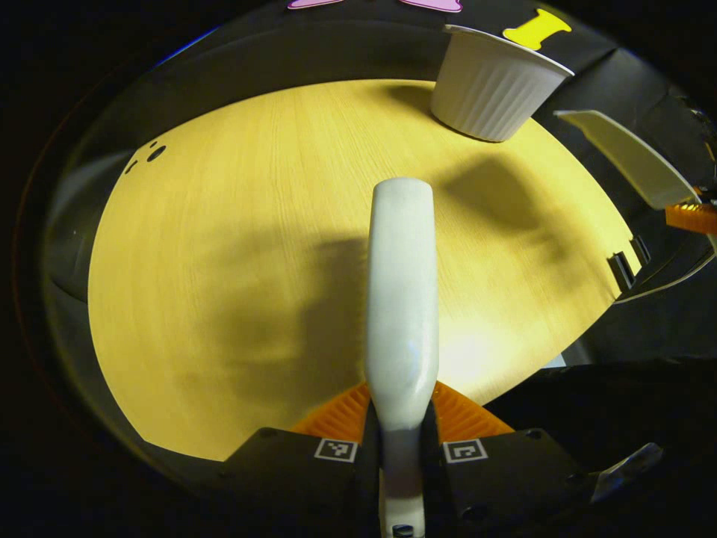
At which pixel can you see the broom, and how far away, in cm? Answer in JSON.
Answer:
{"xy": [401, 291], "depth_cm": 10.2}

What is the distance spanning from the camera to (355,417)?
9.1 centimetres

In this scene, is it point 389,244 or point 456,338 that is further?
point 456,338

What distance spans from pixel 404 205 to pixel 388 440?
0.13 meters

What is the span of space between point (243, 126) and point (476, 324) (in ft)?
1.59

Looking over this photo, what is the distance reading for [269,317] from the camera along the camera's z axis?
0.692 ft

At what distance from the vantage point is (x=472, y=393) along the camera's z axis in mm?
174

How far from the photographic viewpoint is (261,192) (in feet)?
0.85

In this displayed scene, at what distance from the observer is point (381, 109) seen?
12.72 inches

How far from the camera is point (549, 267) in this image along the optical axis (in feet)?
0.69

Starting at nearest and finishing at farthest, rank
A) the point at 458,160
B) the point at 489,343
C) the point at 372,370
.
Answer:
the point at 372,370
the point at 489,343
the point at 458,160

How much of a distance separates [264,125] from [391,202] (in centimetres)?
34.9

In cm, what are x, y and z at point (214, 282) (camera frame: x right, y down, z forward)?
(-15.7, 1.6, 22.5)

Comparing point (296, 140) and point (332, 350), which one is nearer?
point (332, 350)

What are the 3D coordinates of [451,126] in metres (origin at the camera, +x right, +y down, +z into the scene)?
(0.130, -0.253, 0.287)

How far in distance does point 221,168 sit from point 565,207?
1.643 feet

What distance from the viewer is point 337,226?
0.24m

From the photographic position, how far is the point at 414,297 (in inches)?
3.96
